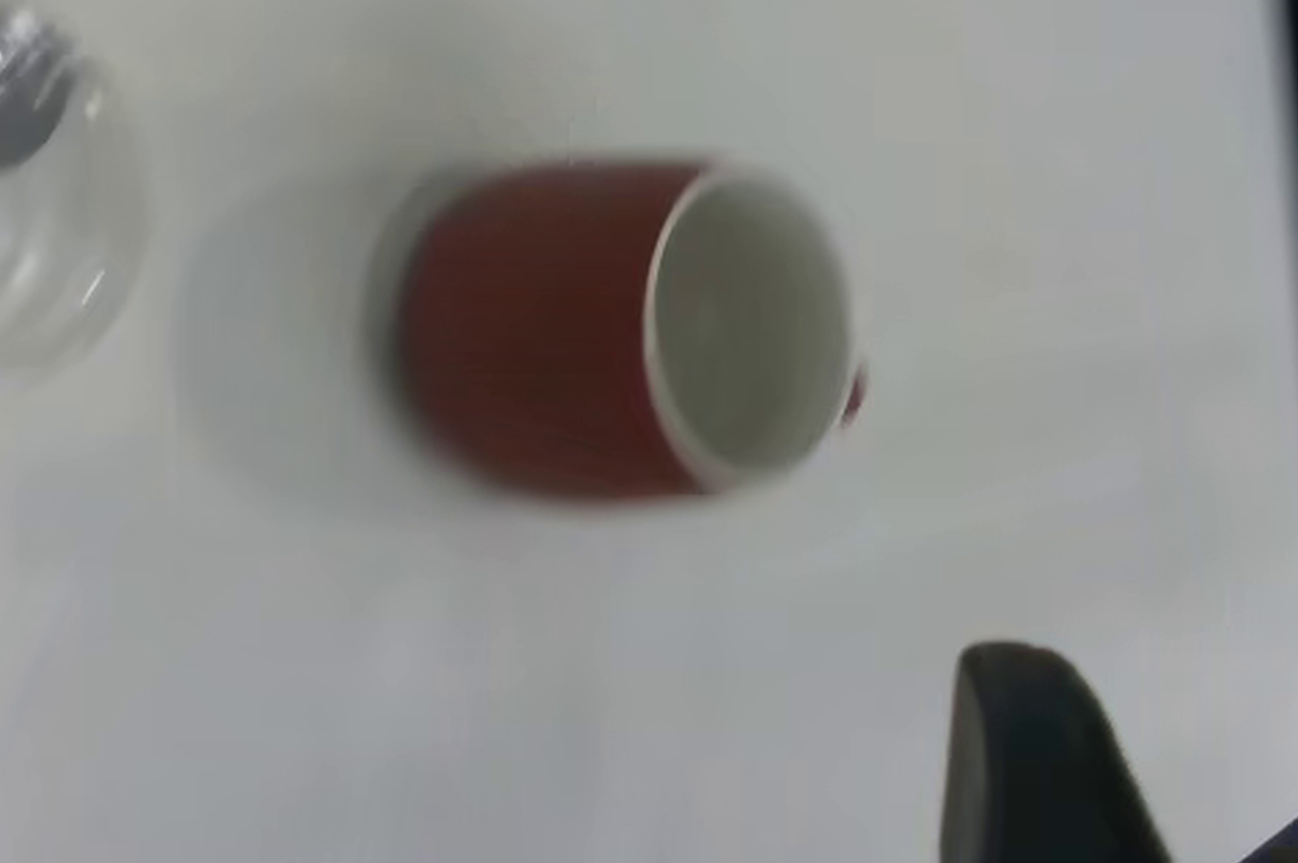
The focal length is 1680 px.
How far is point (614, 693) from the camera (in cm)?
48.2
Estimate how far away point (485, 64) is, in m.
0.452
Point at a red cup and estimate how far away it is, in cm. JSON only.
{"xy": [625, 328], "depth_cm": 36.7}
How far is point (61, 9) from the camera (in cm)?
36.1
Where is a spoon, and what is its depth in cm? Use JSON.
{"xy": [9, 75], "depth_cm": 35.0}
